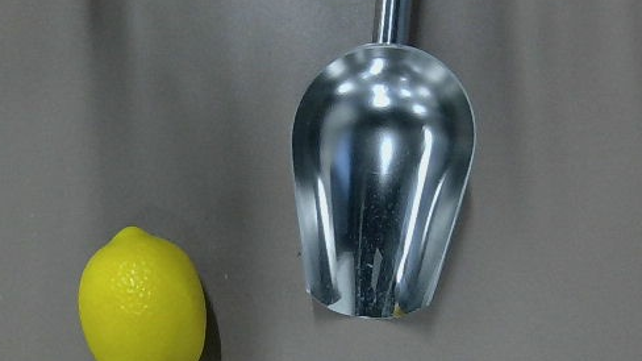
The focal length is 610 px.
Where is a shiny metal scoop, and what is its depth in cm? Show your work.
Location: (384, 117)
Endpoints: (292, 135), (474, 135)
Span in the image = 474 − 292 = 182 px
Actual span ≈ 9.8 cm
Distance from the camera = focal length × actual span / span in the image = 610 × 9.8 / 182 = 32.8 cm
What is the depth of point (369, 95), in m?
0.322
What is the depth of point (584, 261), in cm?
35.7
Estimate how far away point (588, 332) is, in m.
0.357
